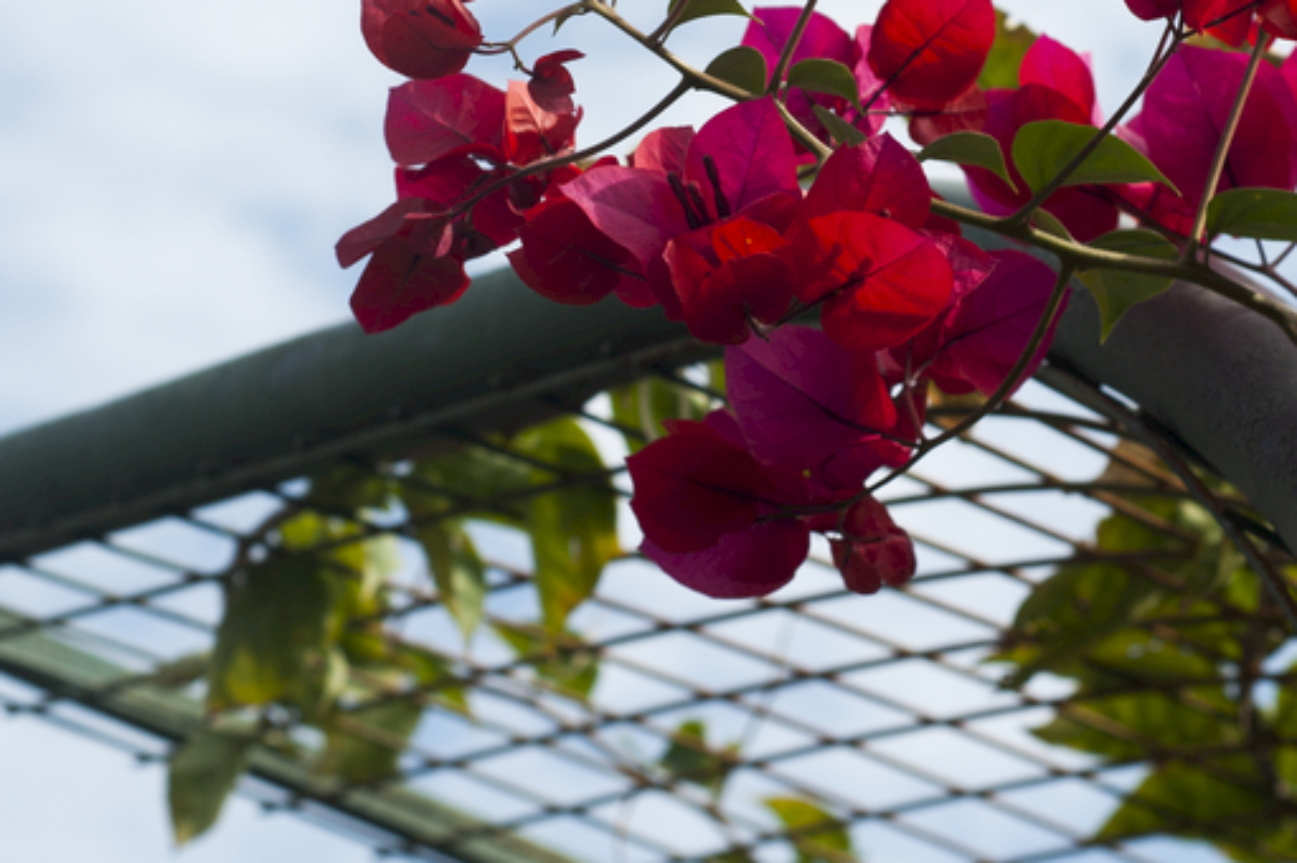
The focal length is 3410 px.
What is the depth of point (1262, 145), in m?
0.802
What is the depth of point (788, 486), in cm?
76.5
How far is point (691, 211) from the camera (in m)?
0.746
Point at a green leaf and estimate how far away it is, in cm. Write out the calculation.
Location: (569, 516)
Edge pixels: (564, 422), (564, 625)
Span in the image = 625 − 422 = 203 px
Physical span ≈ 7.1 cm
Distance from the camera = focal length × physical span / span in the image = 3410 × 7.1 / 203 = 119.3 cm
